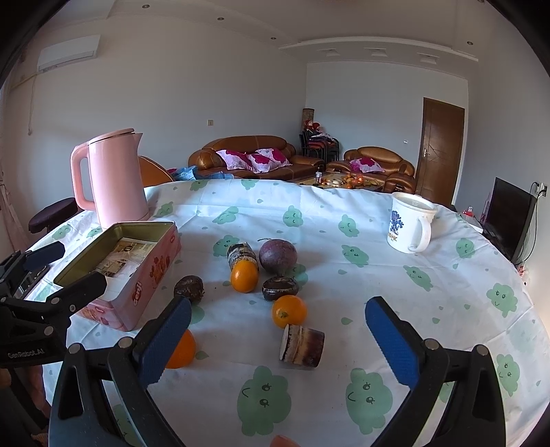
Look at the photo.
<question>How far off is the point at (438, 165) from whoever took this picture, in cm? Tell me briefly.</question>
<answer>The point at (438, 165) appears at a camera distance of 297.8 cm.</answer>
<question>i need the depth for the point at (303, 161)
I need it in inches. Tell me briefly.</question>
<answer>Looking through the camera, the point at (303, 161) is about 135.6 in away.</answer>
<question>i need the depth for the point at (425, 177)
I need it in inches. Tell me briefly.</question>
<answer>The point at (425, 177) has a depth from the camera of 127.3 in.</answer>
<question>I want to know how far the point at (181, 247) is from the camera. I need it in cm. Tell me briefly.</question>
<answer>The range from the camera to the point at (181, 247) is 34.4 cm.</answer>
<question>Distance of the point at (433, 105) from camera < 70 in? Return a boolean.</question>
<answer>false</answer>
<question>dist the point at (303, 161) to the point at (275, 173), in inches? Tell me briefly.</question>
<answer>Between the point at (303, 161) and the point at (275, 173), the distance is 39.2 in.</answer>
